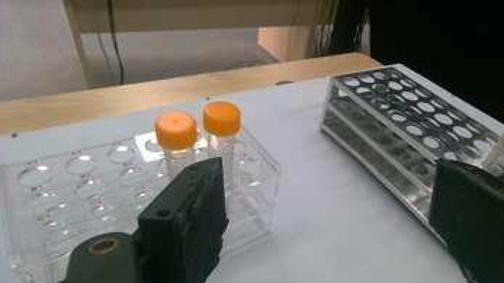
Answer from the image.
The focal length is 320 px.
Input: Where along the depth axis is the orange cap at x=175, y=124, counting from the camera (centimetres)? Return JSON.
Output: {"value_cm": 16.2}
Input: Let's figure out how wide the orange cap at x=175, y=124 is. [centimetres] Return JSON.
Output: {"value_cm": 2.0}
